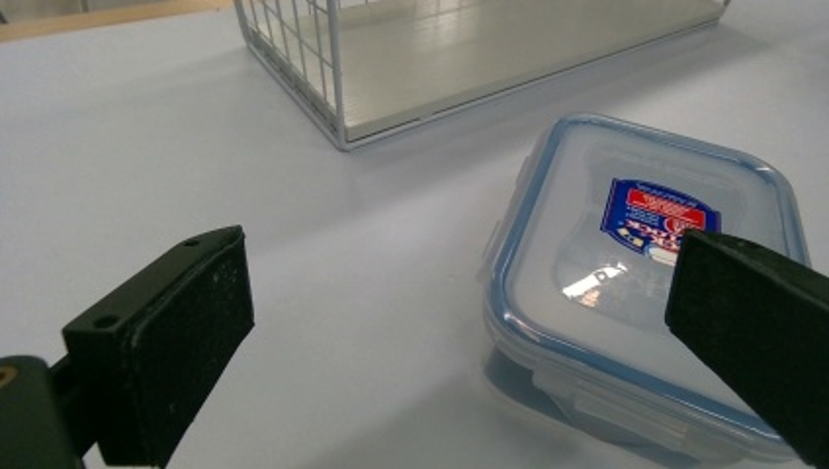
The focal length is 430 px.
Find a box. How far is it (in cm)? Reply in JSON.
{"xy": [587, 225], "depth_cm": 14.4}
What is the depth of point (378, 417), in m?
0.149
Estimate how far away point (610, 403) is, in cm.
11.6
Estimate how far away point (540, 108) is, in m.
0.286
